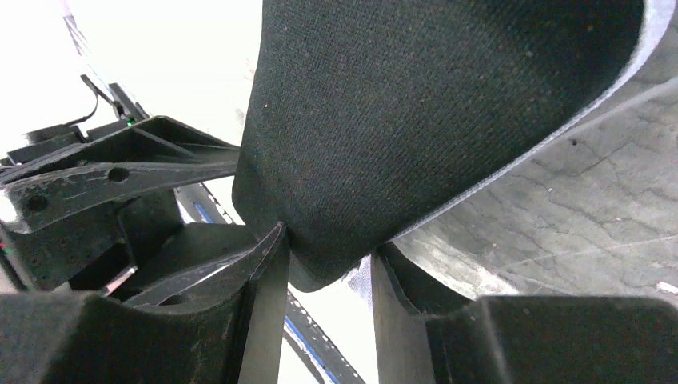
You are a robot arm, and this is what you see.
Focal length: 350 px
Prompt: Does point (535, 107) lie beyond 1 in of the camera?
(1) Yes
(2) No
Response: 1

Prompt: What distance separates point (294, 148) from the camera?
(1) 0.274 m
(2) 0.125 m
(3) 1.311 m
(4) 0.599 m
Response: 2

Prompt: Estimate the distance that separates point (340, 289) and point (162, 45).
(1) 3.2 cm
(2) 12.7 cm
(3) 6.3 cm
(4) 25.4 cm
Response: 4

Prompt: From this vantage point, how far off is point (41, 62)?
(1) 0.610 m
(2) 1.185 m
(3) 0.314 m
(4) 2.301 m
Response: 1

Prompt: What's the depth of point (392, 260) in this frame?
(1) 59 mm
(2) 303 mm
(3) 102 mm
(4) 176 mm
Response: 3

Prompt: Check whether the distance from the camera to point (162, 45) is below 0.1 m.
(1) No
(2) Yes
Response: 1

